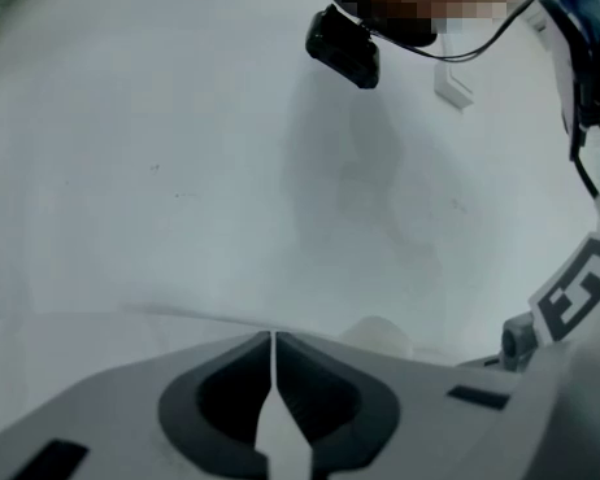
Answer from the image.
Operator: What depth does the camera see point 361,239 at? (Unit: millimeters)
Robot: 314mm
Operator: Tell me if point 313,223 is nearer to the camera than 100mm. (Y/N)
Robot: N
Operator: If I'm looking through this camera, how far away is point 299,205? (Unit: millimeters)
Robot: 296mm
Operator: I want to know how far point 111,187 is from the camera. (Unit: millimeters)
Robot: 251mm
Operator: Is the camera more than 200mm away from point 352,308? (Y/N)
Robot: Y
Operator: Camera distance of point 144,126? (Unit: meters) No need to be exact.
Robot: 0.25m
